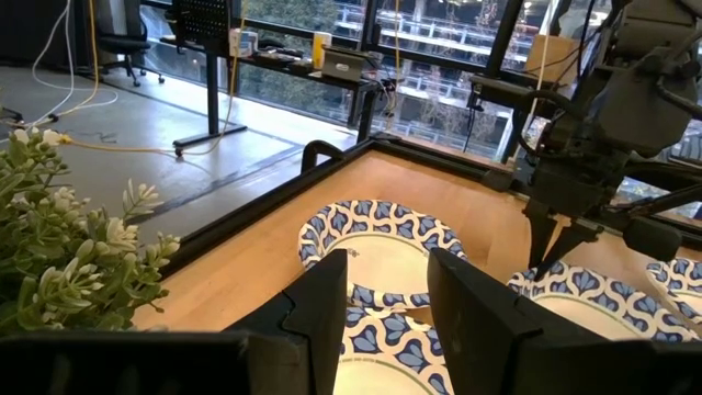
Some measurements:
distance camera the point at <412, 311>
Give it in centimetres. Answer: approximately 34.1 cm
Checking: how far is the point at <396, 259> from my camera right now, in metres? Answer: approximately 0.444 m
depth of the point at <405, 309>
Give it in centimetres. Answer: approximately 32.3 cm
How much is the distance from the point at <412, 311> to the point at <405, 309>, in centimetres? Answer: approximately 2.1 cm
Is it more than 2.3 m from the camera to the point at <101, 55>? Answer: yes
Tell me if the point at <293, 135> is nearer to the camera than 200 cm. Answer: no
